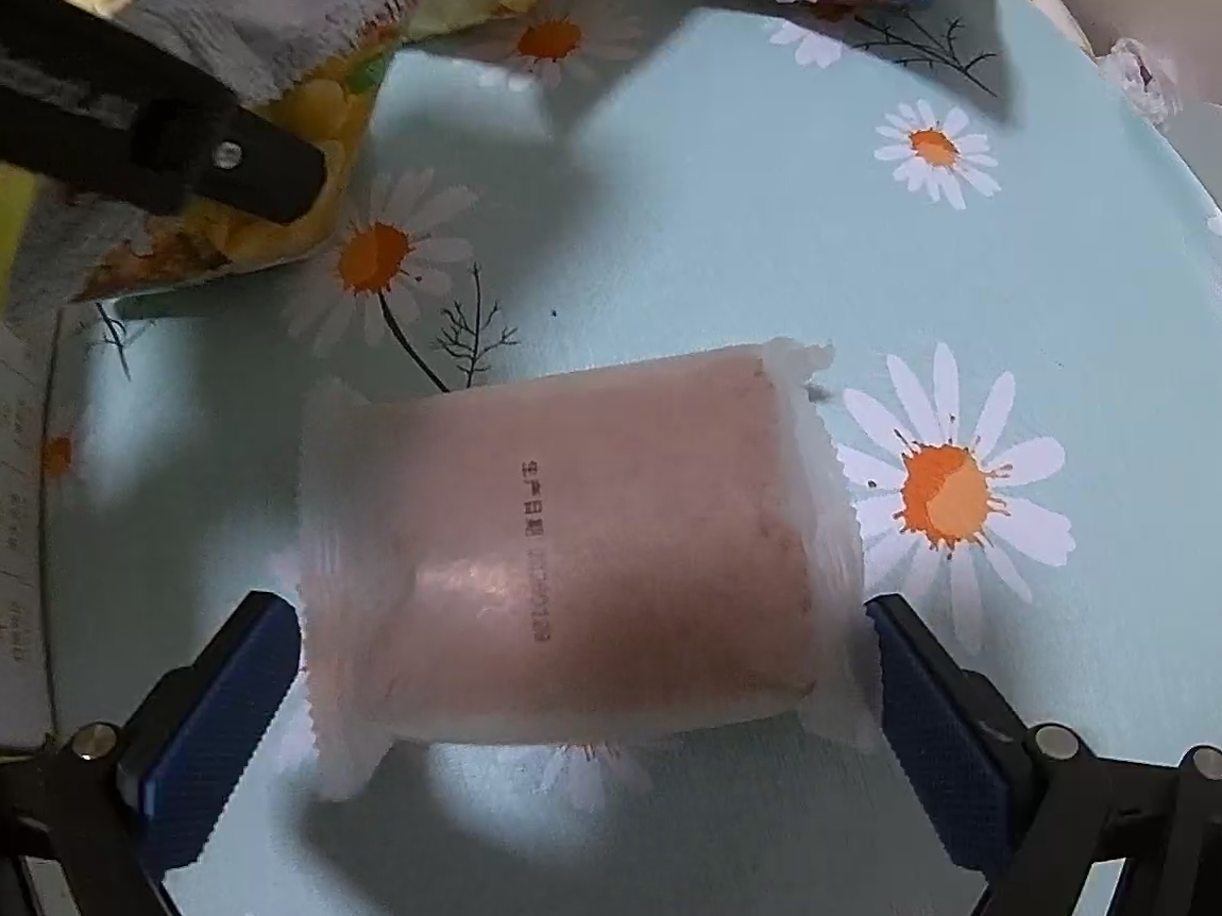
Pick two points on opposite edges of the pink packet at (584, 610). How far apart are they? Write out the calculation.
Real size ≈ 6.6 cm
Endpoints: (560, 374), (598, 746)
Size in the image = √((598 - 560)² + (746 - 374)²) = 374 px
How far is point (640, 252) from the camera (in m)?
0.157
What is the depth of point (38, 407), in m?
0.173
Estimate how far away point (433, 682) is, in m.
0.103
